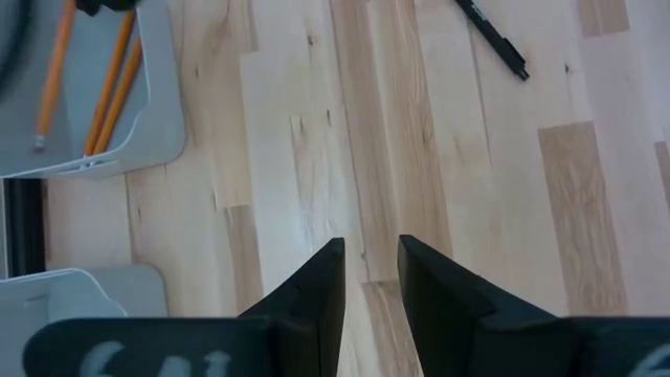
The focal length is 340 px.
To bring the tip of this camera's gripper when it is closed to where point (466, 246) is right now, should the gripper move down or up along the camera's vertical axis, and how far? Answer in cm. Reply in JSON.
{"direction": "down", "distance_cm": 2.8}

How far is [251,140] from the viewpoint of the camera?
32.5 cm

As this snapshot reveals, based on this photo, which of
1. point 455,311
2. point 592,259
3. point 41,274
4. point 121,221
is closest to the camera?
point 455,311

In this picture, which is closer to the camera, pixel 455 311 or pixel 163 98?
pixel 455 311

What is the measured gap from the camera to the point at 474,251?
0.29 metres

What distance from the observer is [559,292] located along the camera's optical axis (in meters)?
0.28

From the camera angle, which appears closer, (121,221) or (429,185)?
(429,185)

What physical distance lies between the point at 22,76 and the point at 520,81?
1.503ft

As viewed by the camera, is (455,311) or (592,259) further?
(592,259)

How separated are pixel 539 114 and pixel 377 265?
195 millimetres

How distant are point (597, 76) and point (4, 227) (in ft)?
1.90

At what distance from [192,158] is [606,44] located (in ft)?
1.28

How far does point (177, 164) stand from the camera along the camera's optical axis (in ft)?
1.09

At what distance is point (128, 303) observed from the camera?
269 millimetres

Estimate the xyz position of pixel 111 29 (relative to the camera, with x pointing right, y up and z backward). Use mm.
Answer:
(-236, 169, -349)

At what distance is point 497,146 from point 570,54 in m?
0.10

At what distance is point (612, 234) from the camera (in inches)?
11.08

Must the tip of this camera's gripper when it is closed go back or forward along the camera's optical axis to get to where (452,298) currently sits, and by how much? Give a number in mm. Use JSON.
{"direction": "back", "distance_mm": 44}

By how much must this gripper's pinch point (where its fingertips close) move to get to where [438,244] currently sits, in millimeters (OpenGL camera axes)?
(78, -27, -189)

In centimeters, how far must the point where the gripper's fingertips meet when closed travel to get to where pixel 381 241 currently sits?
19.8

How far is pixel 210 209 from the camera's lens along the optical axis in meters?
0.33

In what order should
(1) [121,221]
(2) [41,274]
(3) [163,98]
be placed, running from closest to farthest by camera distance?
1. (2) [41,274]
2. (3) [163,98]
3. (1) [121,221]

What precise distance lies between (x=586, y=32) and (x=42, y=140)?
0.51m

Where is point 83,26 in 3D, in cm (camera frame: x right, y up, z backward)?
(-26.9, 17.5, -35.4)

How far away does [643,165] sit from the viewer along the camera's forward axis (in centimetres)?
28.2

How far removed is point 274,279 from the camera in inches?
12.35

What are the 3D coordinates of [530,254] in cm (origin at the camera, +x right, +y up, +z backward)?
(16.4, -5.4, -28.8)
